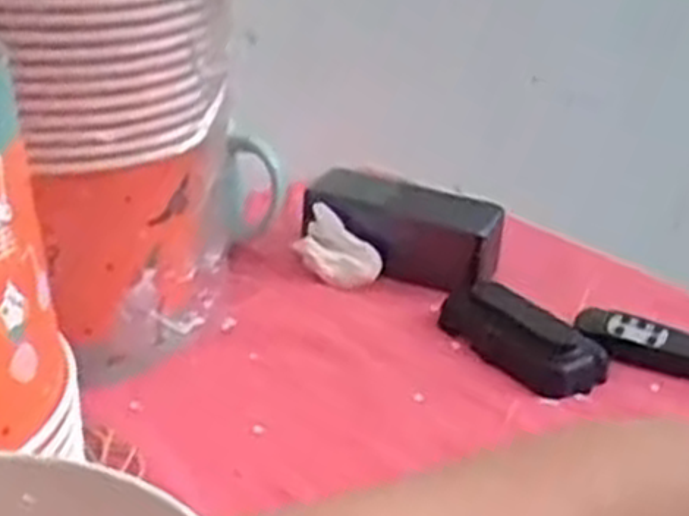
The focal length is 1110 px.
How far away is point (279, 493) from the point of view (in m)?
0.539

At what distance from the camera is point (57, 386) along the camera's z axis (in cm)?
42.5

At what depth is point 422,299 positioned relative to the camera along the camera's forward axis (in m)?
0.719

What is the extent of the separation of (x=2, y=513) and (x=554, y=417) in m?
0.349

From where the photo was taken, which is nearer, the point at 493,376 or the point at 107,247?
the point at 107,247

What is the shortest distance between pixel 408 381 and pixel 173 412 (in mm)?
131

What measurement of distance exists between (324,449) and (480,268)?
0.199 meters

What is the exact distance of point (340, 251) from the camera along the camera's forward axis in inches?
28.38

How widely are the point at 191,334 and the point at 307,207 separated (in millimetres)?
150

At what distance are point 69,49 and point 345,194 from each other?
26.5cm

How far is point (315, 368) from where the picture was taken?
2.086ft

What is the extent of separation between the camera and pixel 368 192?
2.418 ft

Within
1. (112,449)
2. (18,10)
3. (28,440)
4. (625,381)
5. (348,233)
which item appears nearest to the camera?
(28,440)

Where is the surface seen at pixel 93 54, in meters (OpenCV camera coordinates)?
(-0.118, -0.096, 0.525)

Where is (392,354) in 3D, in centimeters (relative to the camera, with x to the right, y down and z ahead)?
(2.8, 5.6, 65.3)

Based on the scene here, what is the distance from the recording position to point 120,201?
0.561 meters

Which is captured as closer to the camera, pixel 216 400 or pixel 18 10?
pixel 18 10

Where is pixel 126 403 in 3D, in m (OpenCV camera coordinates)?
(-0.114, 0.077, 0.592)

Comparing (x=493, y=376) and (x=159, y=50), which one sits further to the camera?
(x=493, y=376)

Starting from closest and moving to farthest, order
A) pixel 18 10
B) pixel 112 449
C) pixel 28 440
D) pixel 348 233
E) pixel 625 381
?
1. pixel 28 440
2. pixel 18 10
3. pixel 112 449
4. pixel 625 381
5. pixel 348 233

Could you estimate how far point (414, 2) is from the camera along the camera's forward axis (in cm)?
69.9

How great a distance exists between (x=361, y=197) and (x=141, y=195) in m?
0.205

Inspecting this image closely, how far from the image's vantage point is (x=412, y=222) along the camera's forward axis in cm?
71.7
